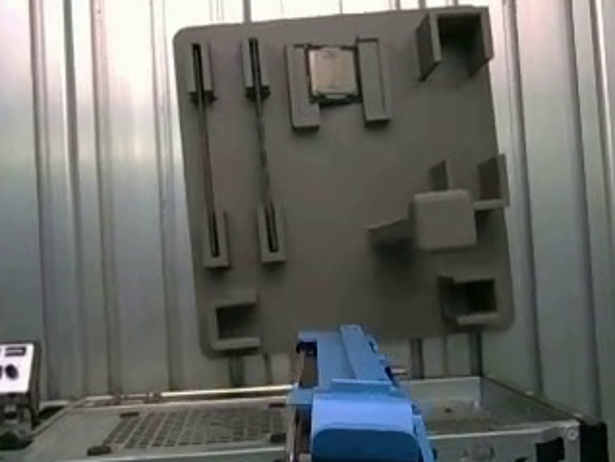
how far away is point (310, 113) from the camera in this shot
Answer in centimetres. ~49.3 cm.
what's the gap in depth from point (387, 451) to point (395, 321)
Answer in centimetres. ~37.7 cm.
Is point (155, 414) nearer to the point the photo was taken from than point (349, 314)? Yes.
Depth estimate for point (111, 265), please. Answer in centimetres. ~49.7 cm.
For this image, determine the depth of point (128, 84). Answer in centimetres. ~50.3 cm.
Distance between point (395, 321) and point (111, 265) please
Answer in centimetres. ~18.8 cm.
